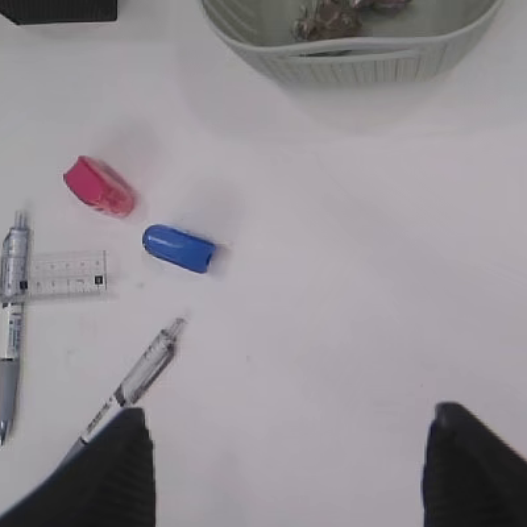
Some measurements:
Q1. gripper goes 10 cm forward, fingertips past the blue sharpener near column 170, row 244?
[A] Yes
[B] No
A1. [B]

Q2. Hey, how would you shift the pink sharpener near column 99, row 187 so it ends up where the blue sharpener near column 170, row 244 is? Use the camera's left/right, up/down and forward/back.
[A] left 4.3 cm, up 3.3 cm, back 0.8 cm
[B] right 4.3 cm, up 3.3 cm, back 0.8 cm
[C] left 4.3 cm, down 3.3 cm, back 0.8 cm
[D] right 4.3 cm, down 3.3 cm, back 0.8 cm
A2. [D]

